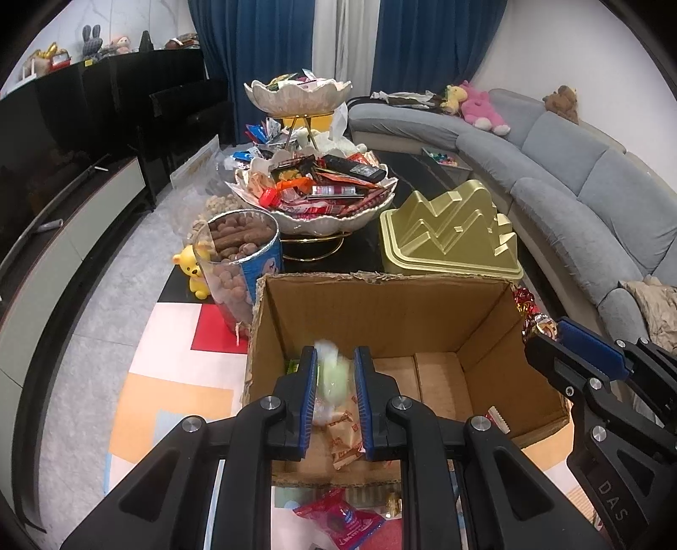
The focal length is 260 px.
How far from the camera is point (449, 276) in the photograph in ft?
0.685

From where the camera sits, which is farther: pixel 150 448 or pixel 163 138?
pixel 163 138

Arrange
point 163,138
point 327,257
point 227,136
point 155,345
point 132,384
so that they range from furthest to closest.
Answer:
point 227,136 > point 163,138 > point 327,257 > point 155,345 > point 132,384

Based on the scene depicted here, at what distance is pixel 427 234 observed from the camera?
28.7cm

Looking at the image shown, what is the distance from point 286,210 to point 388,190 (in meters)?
0.164

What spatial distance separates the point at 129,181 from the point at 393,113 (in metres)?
1.707

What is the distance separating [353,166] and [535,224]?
3.028 ft

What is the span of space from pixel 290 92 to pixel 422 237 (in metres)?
0.298

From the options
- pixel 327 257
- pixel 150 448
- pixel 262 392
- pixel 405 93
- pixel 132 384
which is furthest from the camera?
pixel 405 93

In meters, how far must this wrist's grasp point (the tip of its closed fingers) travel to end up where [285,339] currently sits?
0.147

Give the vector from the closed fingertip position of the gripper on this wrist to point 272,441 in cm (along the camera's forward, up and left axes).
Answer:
(-6.4, -1.2, 1.9)

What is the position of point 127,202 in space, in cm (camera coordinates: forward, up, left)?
(104.6, 47.4, 115.7)

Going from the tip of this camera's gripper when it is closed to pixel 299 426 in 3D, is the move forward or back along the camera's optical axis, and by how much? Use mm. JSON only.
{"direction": "back", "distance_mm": 58}

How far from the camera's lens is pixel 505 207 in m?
1.096

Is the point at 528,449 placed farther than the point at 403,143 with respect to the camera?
No

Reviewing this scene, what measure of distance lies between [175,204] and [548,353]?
1.501ft

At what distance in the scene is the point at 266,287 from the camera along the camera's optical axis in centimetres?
20.0

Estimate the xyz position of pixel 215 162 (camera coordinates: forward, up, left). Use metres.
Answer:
(0.430, 0.247, 0.237)

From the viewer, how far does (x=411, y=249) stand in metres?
0.294

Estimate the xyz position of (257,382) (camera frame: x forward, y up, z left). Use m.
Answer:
(0.159, -0.063, 0.051)

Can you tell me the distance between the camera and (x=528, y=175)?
0.929m

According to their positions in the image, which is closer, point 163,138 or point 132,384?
point 132,384

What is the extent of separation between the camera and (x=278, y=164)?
1.524 feet

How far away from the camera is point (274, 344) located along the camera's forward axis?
0.746 feet

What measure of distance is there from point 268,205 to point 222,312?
0.553 ft

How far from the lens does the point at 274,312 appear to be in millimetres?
226

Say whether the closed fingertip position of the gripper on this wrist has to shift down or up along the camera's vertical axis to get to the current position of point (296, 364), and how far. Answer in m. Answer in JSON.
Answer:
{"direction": "down", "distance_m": 0.056}
